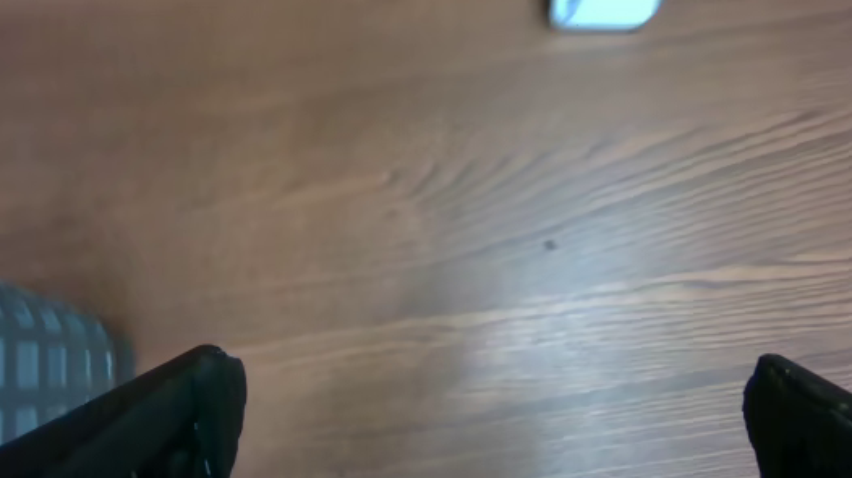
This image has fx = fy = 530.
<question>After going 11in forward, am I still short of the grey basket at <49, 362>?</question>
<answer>no</answer>
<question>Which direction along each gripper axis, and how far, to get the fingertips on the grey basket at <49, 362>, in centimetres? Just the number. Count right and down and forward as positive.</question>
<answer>-23.9, 13.5, 14.3</answer>
